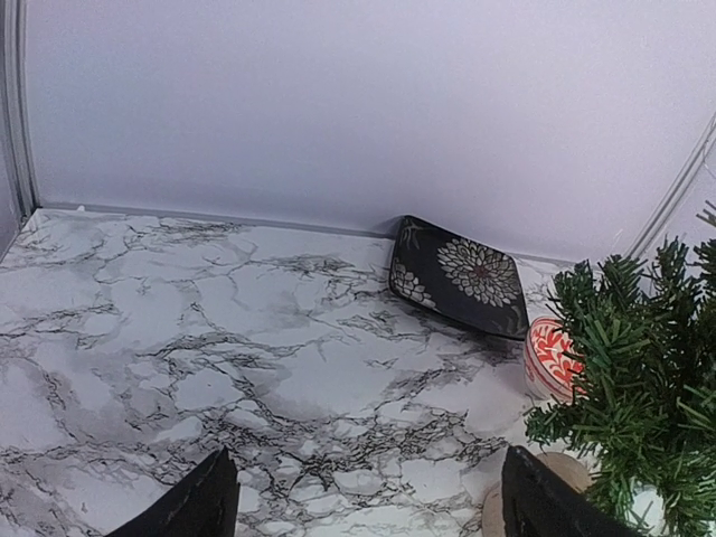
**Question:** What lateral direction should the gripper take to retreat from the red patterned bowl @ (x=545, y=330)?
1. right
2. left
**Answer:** 2

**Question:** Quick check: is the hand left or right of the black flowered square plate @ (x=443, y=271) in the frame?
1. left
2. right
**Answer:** 1

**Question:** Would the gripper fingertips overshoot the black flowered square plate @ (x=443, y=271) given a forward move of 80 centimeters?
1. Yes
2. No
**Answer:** 1

